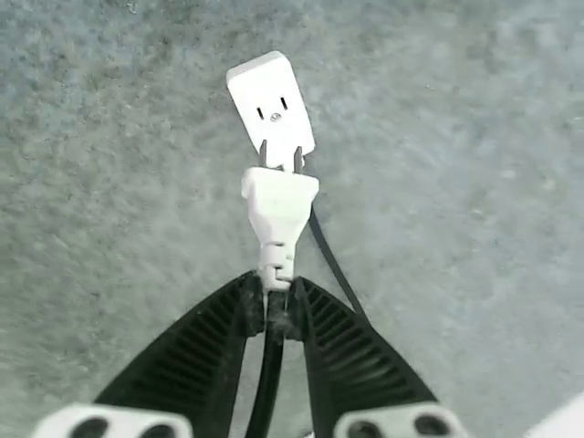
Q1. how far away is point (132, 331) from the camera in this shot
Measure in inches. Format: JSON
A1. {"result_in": 10.3}

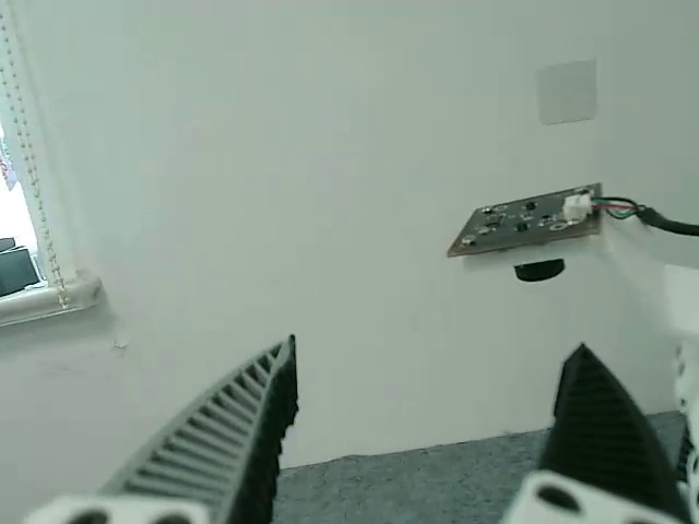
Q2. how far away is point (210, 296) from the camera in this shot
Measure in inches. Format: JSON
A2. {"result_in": 22.6}

